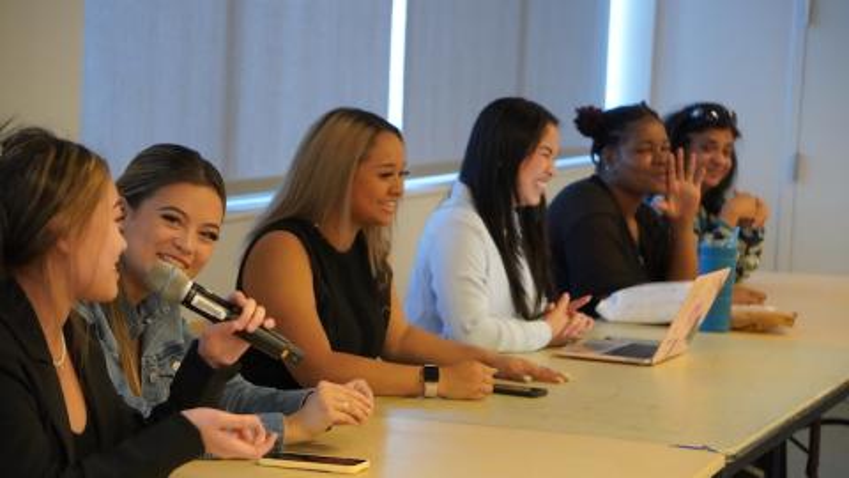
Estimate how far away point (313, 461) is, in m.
3.086
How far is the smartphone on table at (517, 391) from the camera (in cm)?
416.8
